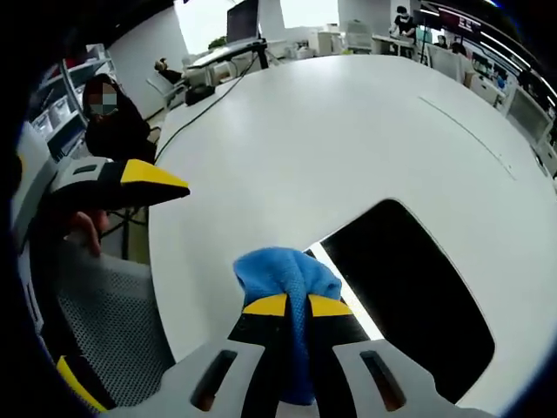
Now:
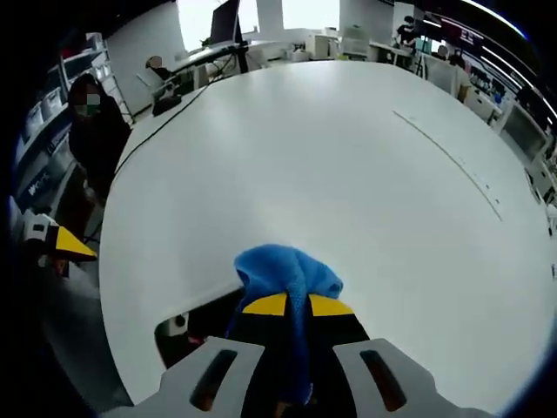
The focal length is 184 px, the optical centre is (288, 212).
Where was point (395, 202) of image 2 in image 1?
[440, 159]
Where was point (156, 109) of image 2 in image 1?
[189, 99]
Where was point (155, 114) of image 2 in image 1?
[188, 104]
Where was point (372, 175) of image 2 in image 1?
[419, 140]
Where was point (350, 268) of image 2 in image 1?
[426, 200]
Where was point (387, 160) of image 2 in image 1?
[425, 131]
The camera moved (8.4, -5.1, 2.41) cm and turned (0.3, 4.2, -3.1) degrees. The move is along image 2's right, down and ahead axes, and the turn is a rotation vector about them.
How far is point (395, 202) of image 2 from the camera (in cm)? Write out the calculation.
In image 1: (440, 159)
Lens distortion: too large to triangulate
Depth by eye: about 17.4 cm
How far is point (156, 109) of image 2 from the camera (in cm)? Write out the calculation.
In image 1: (189, 99)
Lens distortion: too large to triangulate
Depth by eye: about 37.6 cm
